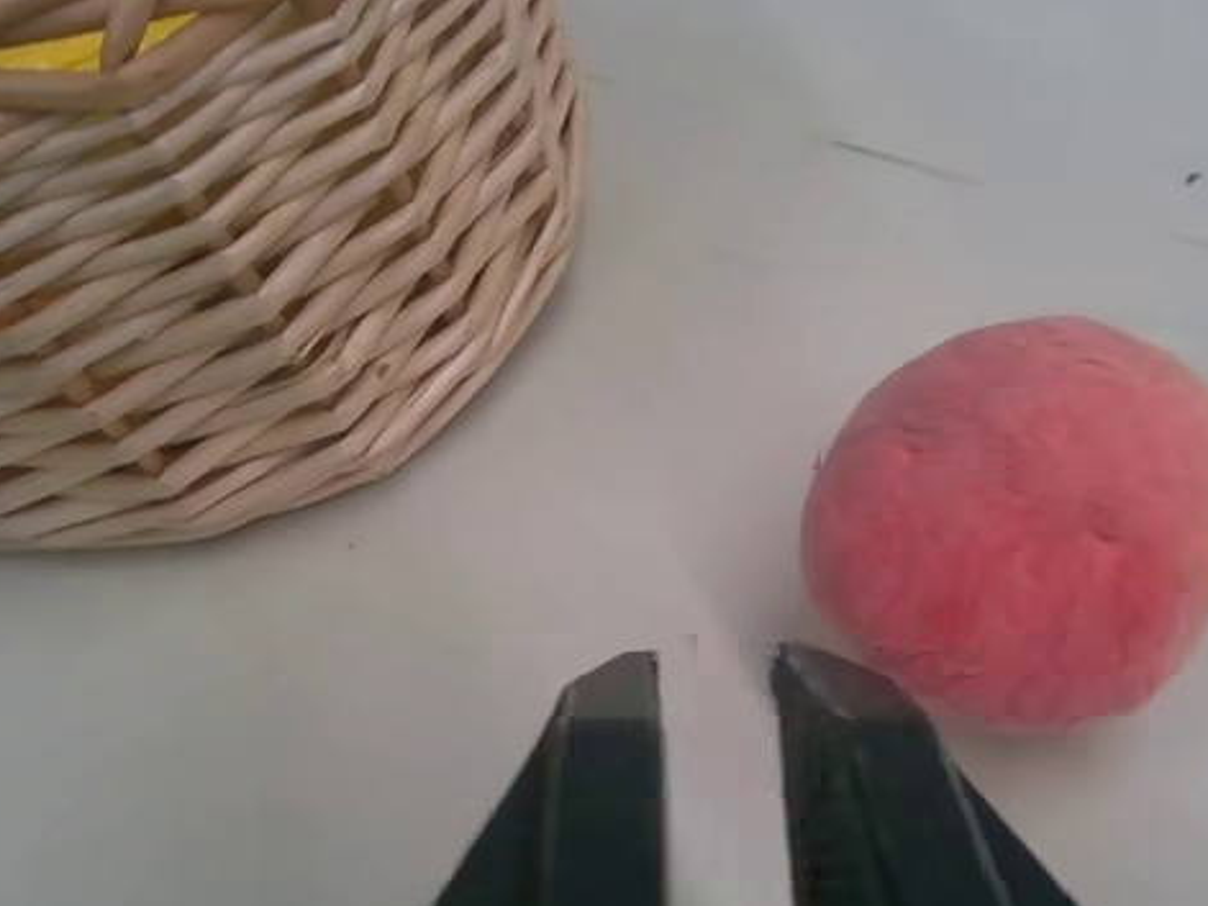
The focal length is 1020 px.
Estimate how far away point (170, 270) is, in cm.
16.1
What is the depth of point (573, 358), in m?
0.23
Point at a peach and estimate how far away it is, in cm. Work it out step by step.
Pixel: (1029, 517)
Opposite edges: (860, 404), (1202, 632)
Size in pixels = √((1202 − 860)² + (632 − 404)²) = 411 px
Physical size ≈ 5.8 cm
Depth = focal length × physical size / size in pixels = 1020 × 5.8 / 411 = 14.4 cm
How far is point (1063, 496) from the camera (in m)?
0.13
